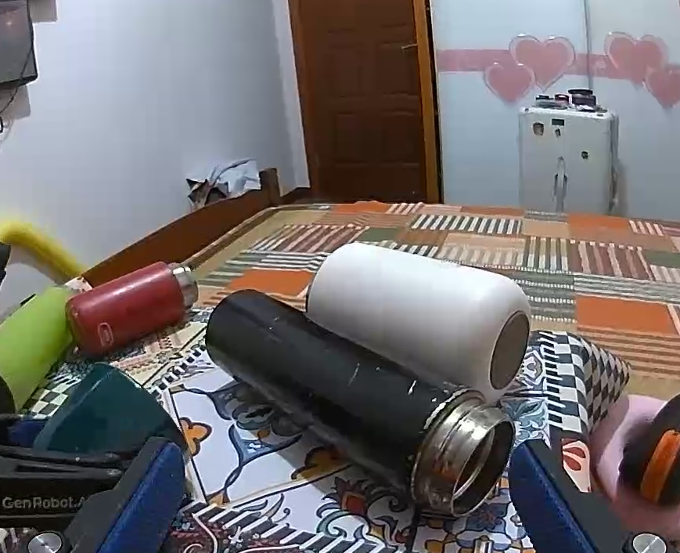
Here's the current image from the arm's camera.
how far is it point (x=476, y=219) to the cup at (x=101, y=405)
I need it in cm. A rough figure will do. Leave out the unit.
120
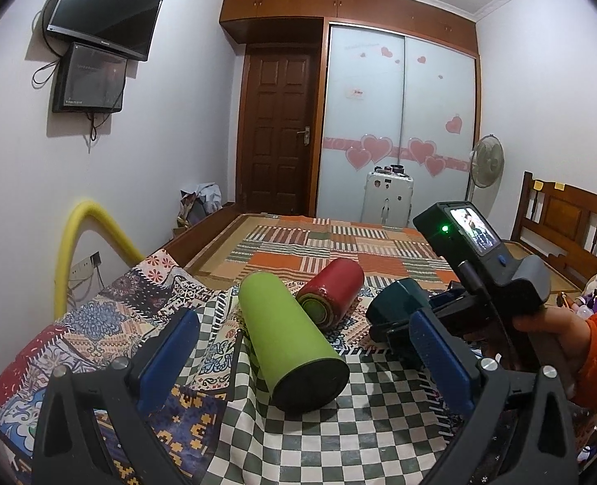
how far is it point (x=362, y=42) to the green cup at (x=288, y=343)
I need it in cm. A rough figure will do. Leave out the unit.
246
